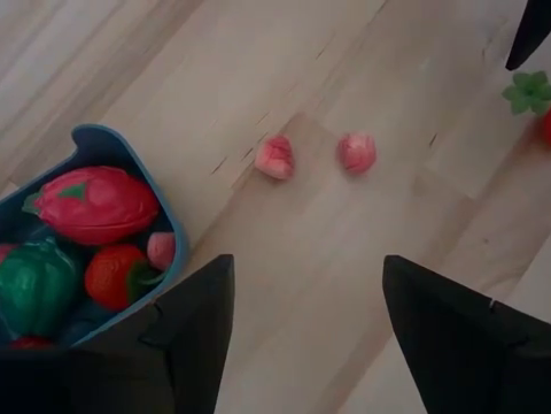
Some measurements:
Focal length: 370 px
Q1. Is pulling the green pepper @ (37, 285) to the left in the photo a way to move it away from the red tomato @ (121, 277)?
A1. Yes.

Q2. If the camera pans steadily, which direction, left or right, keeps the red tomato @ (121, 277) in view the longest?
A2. Left.

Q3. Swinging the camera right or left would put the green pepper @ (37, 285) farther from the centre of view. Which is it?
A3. Right.

